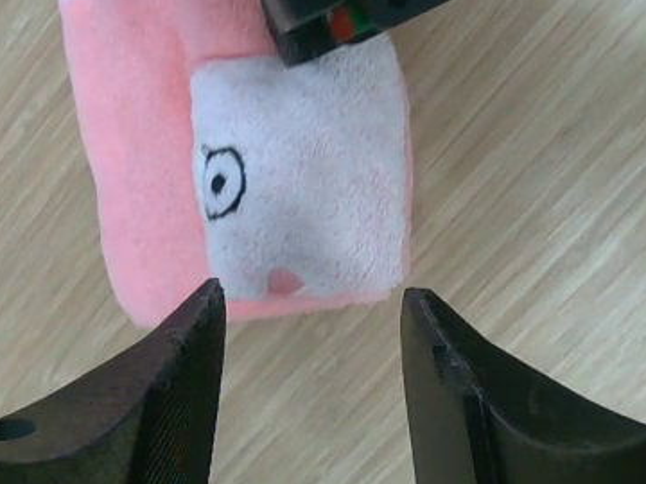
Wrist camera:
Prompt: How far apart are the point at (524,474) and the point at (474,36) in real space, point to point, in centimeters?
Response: 18.5 centimetres

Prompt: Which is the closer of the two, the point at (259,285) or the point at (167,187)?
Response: the point at (259,285)

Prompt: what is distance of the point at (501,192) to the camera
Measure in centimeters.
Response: 22.6 centimetres

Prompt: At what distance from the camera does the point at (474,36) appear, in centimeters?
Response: 22.2 centimetres

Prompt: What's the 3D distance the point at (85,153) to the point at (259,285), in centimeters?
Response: 9.4 centimetres

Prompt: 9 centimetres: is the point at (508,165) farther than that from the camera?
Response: yes

